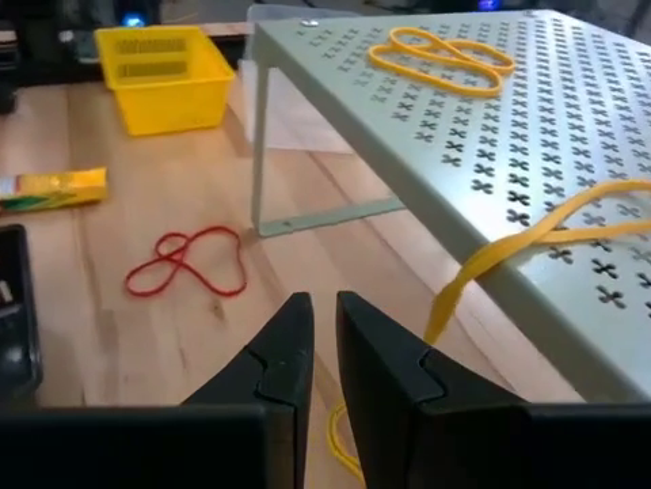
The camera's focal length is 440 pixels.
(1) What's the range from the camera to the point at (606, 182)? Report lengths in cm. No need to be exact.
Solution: 15
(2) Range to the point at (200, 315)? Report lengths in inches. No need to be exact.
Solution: 11
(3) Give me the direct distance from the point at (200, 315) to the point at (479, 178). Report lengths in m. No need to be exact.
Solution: 0.19
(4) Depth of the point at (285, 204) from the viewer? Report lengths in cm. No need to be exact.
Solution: 37
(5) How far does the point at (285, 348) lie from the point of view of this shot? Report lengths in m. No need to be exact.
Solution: 0.08
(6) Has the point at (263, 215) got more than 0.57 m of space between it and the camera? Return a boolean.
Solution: false
